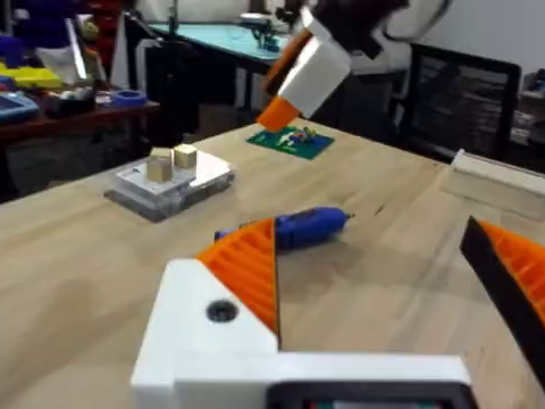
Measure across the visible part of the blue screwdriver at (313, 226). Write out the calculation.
Physical span ≈ 5.0 cm
Edges: (309, 209), (317, 243)
Span in pixels = √((317 - 309)² + (243 - 209)²) = 35 px
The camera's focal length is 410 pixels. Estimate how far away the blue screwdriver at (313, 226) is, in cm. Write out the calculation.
Depth = focal length × physical span / span in pixels = 410 × 5.0 / 35 = 58.6 cm
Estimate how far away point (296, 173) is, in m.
0.795
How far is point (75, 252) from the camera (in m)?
0.514
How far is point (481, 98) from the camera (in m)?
1.586
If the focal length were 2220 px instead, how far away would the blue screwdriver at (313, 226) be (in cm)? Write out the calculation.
Depth = focal length × physical span / span in pixels = 2220 × 5.0 / 35 = 317.1 cm
